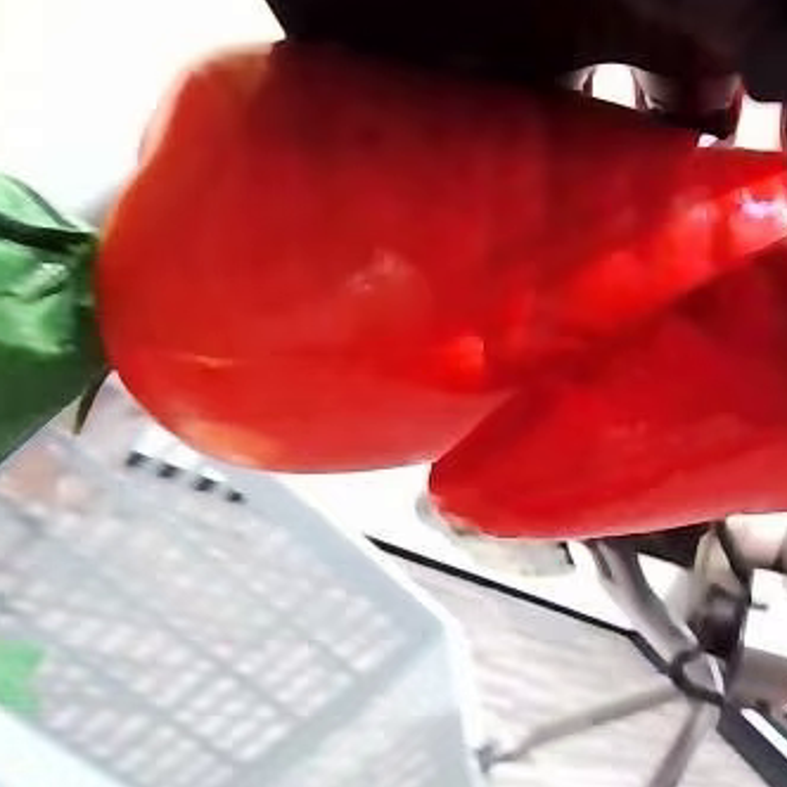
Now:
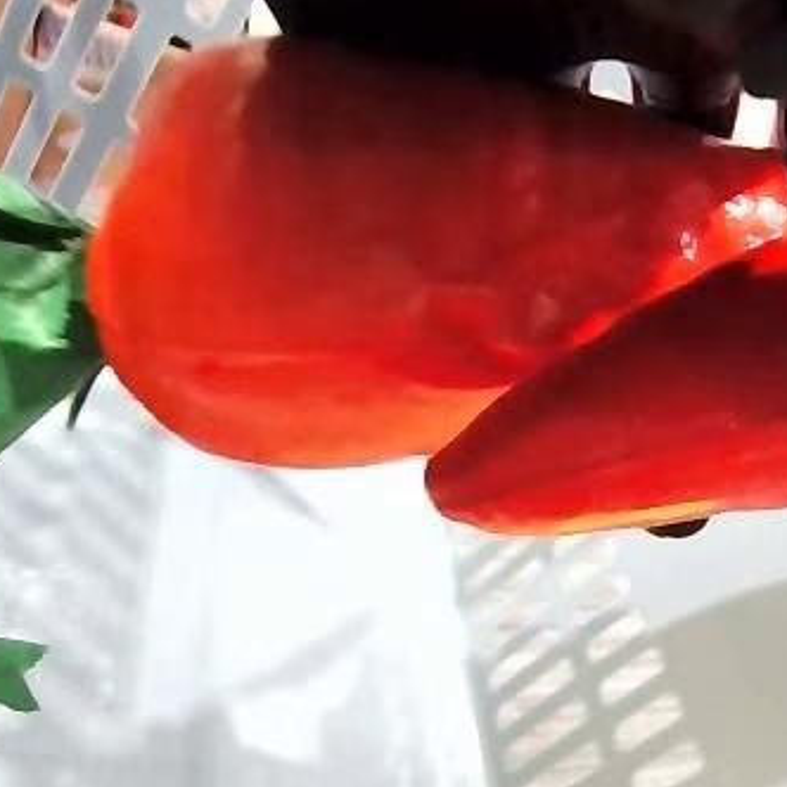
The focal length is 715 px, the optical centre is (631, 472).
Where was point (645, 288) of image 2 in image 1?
moved
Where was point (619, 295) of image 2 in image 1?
moved
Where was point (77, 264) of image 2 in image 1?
on the gripper
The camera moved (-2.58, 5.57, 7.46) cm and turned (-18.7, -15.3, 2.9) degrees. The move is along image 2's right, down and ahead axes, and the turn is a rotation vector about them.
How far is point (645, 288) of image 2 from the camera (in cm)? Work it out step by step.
In image 1: it moved, so can't triangulate
Estimated depth ≈ 9.4 cm
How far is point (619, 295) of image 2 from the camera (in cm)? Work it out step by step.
In image 1: it moved, so can't triangulate
Estimated depth ≈ 9.3 cm
